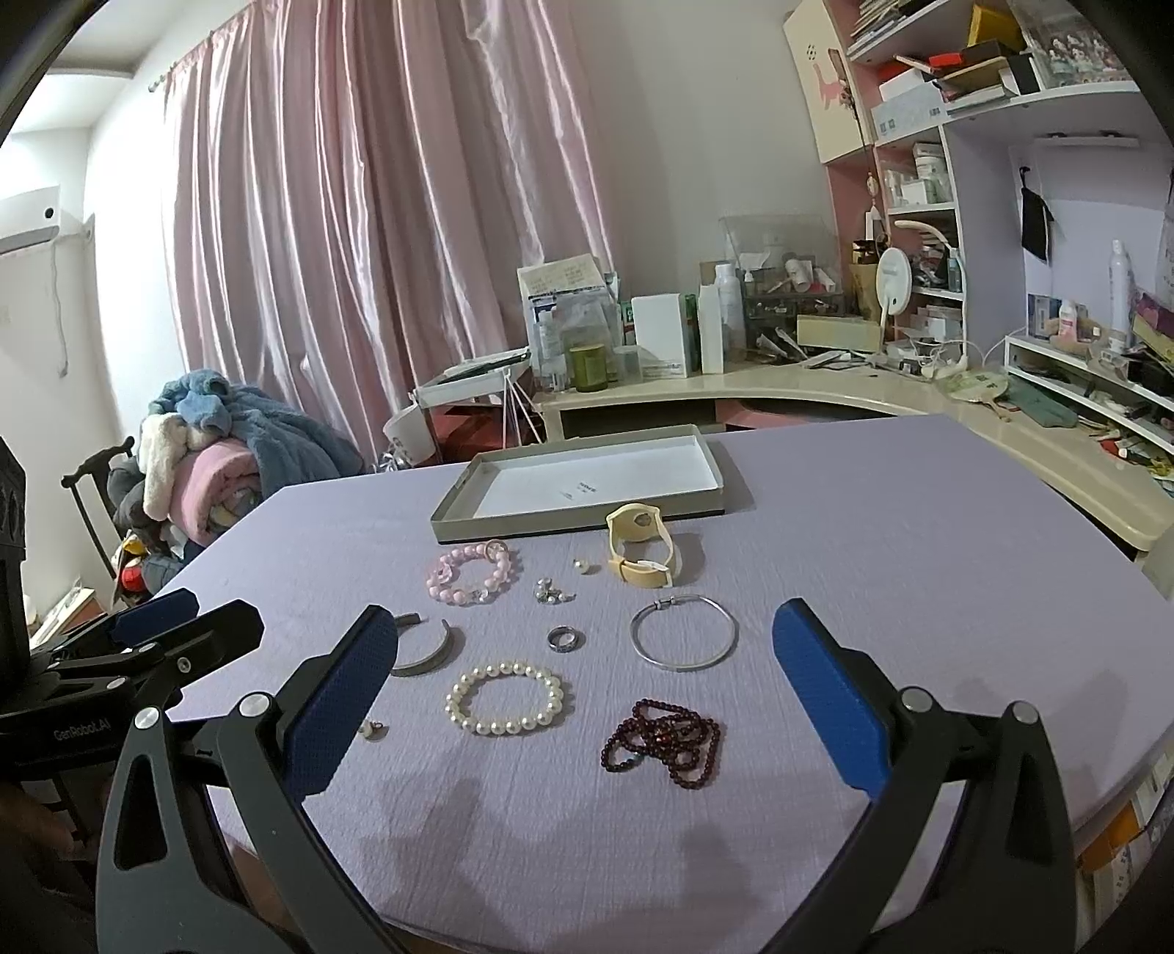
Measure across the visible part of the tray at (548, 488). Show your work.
Real size ≈ 31.9 cm
Opposite edges: (441, 501), (717, 467)
Apparent size = √((717 − 441)² + (501 − 467)²) = 278 px
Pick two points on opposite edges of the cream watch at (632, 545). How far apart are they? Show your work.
Real size ≈ 5.7 cm
Opposite edges: (609, 547), (674, 544)
Apparent size = √((674 − 609)² + (547 − 544)²) = 65 px
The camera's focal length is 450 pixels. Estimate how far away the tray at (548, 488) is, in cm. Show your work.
Depth = focal length × real size ÷ apparent size = 450 × 31.9 ÷ 278 = 51.6 cm
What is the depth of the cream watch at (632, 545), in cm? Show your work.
Depth = focal length × real size ÷ apparent size = 450 × 5.7 ÷ 65 = 39.5 cm
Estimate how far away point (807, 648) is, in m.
0.09
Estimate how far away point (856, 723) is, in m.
0.06
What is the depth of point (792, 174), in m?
1.02
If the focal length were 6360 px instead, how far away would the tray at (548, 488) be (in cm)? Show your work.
Depth = focal length × real size ÷ apparent size = 6360 × 31.9 ÷ 278 = 729.8 cm
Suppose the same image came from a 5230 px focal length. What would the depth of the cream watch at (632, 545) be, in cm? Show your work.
Depth = focal length × real size ÷ apparent size = 5230 × 5.7 ÷ 65 = 458.6 cm
